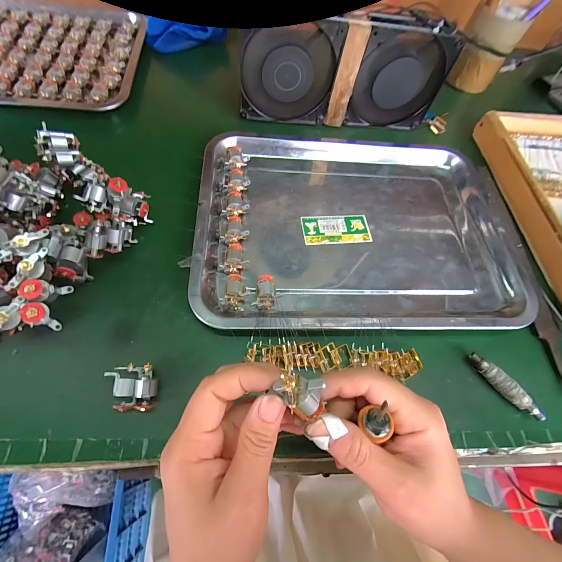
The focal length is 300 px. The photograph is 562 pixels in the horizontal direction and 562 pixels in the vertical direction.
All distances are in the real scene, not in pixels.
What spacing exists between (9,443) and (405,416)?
28.2 cm

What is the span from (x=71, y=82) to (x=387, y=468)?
0.552 metres

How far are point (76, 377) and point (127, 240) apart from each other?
13.6cm

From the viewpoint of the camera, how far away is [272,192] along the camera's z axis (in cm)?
36.6

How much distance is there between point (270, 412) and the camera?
0.525ft

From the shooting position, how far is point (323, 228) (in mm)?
349

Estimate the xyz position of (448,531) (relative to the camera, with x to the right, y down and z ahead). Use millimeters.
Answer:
(88, 131, 157)

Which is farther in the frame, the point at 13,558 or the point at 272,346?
the point at 13,558

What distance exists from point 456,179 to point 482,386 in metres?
0.272

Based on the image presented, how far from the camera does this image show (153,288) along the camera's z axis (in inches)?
11.61

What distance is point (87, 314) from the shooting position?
277mm

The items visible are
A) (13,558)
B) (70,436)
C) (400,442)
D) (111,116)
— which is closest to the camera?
(400,442)

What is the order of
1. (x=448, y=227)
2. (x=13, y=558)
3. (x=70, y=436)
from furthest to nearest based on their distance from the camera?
(x=13, y=558)
(x=448, y=227)
(x=70, y=436)

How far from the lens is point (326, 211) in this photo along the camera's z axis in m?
0.363

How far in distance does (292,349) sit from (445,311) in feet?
0.553

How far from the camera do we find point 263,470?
0.509ft

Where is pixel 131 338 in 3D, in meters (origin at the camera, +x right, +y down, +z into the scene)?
(-0.135, 0.052, 0.270)

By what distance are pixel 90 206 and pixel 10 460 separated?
211 mm

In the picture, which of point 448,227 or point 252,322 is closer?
point 252,322

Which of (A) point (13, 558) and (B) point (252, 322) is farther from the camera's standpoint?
(A) point (13, 558)

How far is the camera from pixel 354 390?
6.82 inches

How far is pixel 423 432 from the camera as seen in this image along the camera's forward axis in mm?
164

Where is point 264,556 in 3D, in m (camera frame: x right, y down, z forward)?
(-0.019, 0.319, 0.347)
